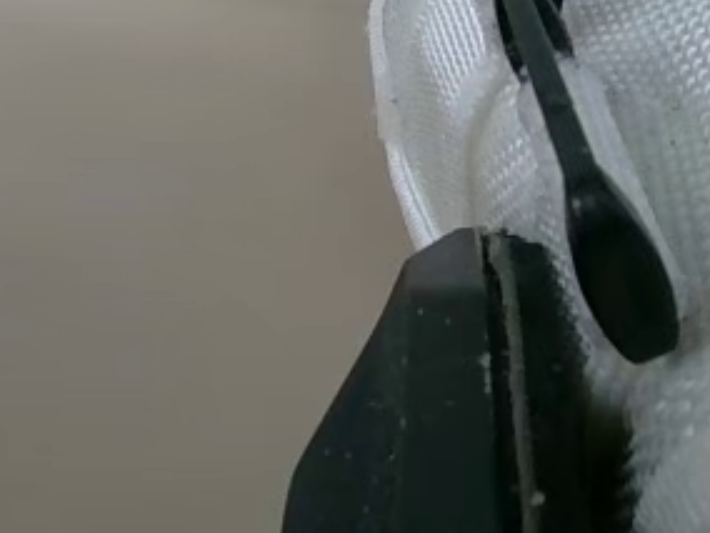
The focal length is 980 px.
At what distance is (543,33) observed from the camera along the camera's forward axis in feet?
0.27

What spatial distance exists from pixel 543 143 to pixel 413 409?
0.02m

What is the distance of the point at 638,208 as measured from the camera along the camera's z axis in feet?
0.23

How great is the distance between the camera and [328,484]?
65 mm

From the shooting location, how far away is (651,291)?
6.7 cm

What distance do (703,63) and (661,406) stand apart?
0.03 metres

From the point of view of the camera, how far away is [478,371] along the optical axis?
0.06 metres

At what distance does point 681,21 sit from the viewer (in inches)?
3.38

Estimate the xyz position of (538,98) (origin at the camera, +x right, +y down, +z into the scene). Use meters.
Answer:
(0.014, -0.013, 0.076)

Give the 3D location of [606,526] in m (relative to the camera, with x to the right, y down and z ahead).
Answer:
(0.017, 0.017, 0.066)

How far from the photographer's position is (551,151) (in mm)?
73

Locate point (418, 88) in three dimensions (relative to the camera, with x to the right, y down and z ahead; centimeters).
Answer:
(0.7, -2.0, 11.0)

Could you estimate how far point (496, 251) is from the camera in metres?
0.07

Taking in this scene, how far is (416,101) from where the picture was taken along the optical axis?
0.11m
